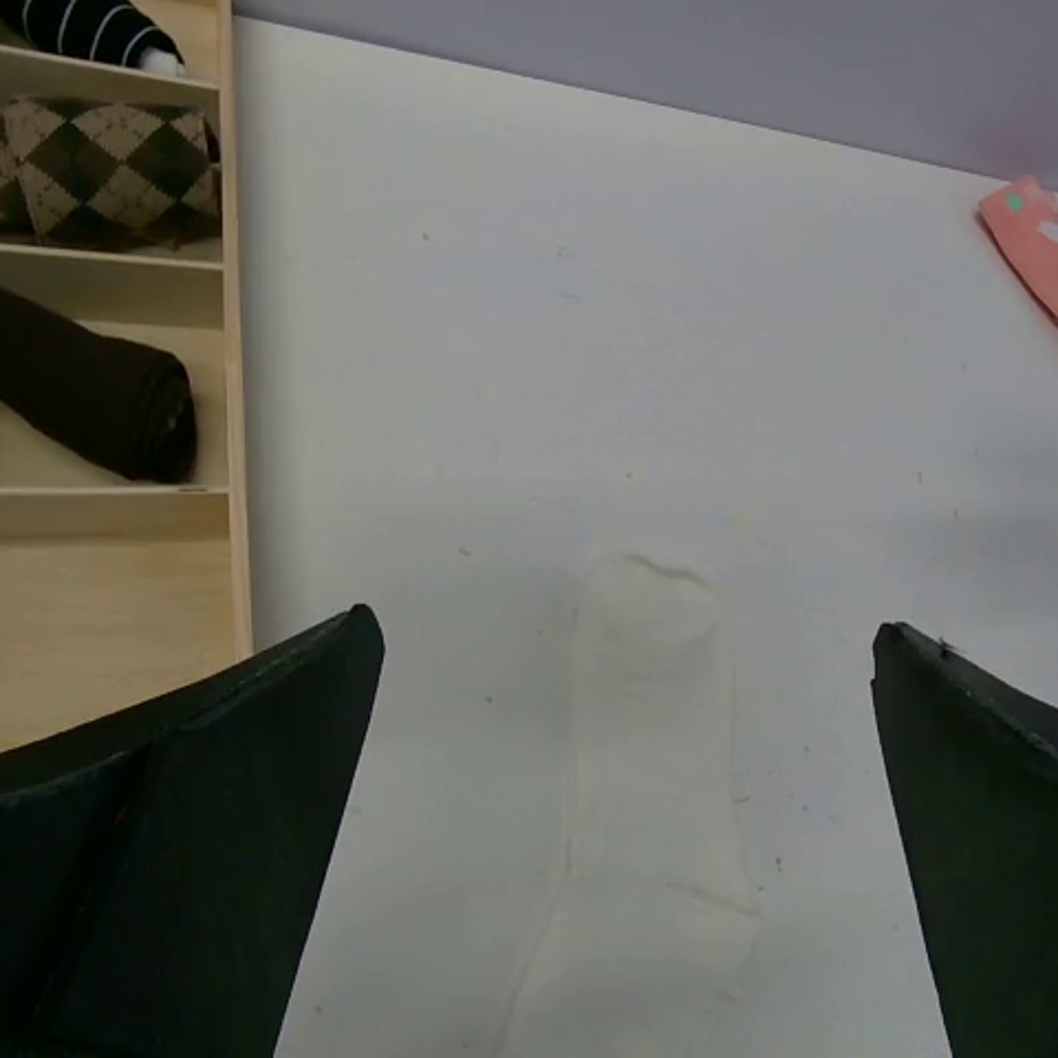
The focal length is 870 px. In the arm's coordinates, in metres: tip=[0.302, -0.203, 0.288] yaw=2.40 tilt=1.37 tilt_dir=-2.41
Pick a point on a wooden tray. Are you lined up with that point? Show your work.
Wooden tray: pixel (100, 583)
Spot straight below the gripper: (380, 828)
Gap right in the image ~ -0.130 m
Gap up in the image ~ 0.090 m
Image right, in the arm's axes = (cos(yaw), sin(yaw)) = (cos(2.40), sin(2.40)) = (-0.737, 0.675)
Image up, in the arm's axes = (-sin(yaw), cos(yaw)) = (-0.675, -0.737)
Move = gap right * image right + gap up * image up = -0.130 * (-0.737, 0.675) + 0.090 * (-0.675, -0.737) = (0.035, -0.154) m
New position = tip + move = (0.302, -0.203) + (0.035, -0.154) = (0.337, -0.357) m
Distance to move = sqrt(0.035**2 + (-0.154)**2) = 0.158 m
Lined up (within 0.02 m)? 0.158 >= 0.02, so no
